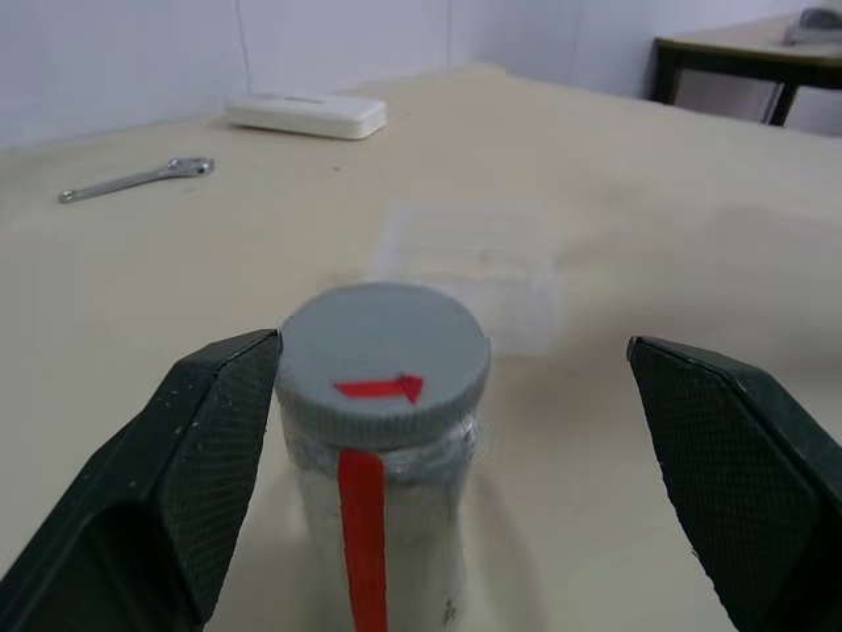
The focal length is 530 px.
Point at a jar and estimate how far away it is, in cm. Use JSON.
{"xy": [379, 449], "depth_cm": 9.3}
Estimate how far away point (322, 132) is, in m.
0.566
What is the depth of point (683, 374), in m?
0.084
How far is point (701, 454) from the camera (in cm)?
7.8
